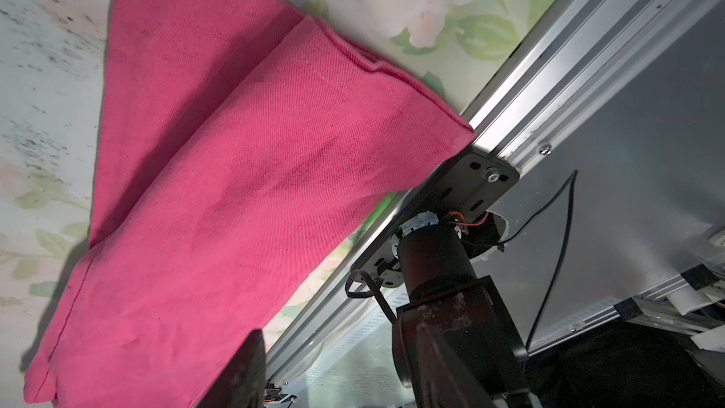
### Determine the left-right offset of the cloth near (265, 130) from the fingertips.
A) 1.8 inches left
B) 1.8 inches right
A) 1.8 inches left

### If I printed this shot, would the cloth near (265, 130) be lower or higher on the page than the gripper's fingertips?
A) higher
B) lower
A) higher

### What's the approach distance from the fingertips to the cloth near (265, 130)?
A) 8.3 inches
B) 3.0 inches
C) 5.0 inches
C) 5.0 inches

